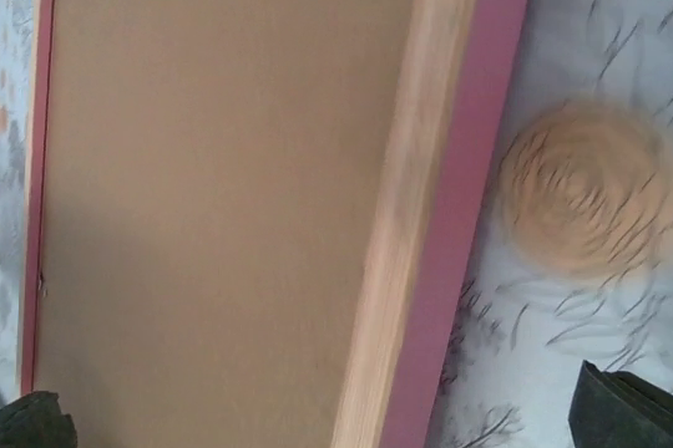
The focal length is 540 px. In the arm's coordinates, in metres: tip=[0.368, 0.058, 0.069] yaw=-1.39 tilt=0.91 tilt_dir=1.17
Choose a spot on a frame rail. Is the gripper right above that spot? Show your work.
Frame rail: at (415, 238)
Spot straight below the gripper: (496, 362)
Error right in the image: about -0.006 m
Error up in the image: about 0.032 m
Image right, in the arm's axes = (cos(yaw), sin(yaw)) = (cos(-1.39), sin(-1.39)) = (0.180, -0.984)
Image up, in the arm's axes = (-sin(yaw), cos(yaw)) = (0.984, 0.180)
Move = error right * image right + error up * image up = -0.006 * (0.180, -0.984) + 0.032 * (0.984, 0.180) = (0.030, 0.012) m
New position = tip + move = (0.368, 0.058) + (0.030, 0.012) = (0.398, 0.070) m
Distance to move = sqrt(0.030^2 + 0.012^2) = 0.032 m
Lined up (within 0.02 m)? 0.032 >= 0.02, so no
